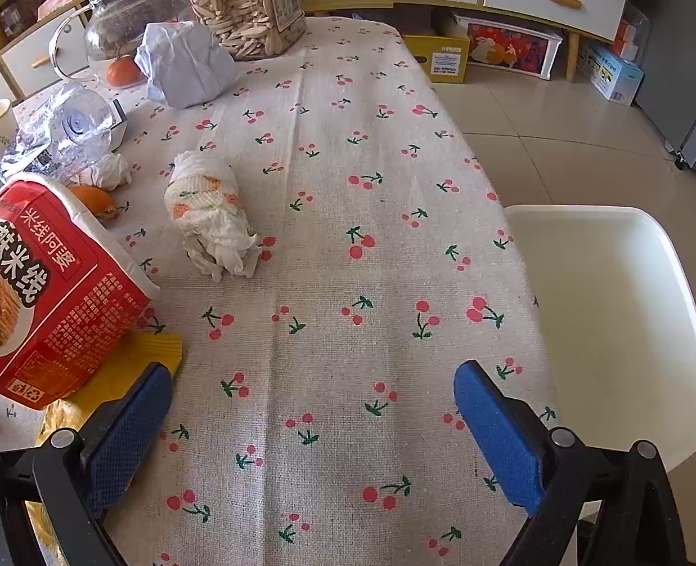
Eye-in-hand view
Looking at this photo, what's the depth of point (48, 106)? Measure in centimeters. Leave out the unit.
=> 12.6
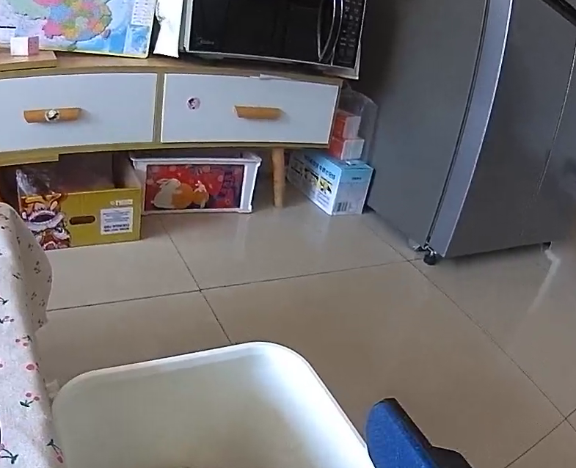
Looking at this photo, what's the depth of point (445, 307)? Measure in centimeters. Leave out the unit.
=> 102.6
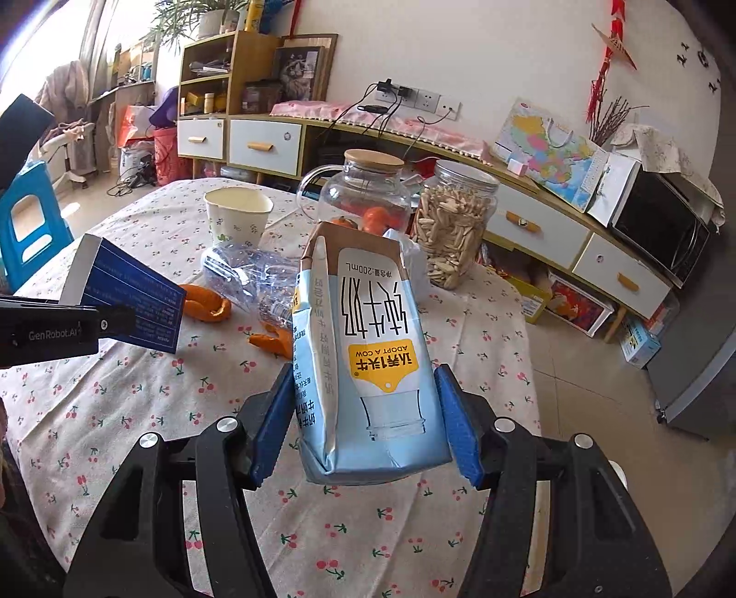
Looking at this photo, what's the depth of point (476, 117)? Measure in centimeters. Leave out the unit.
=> 85.5
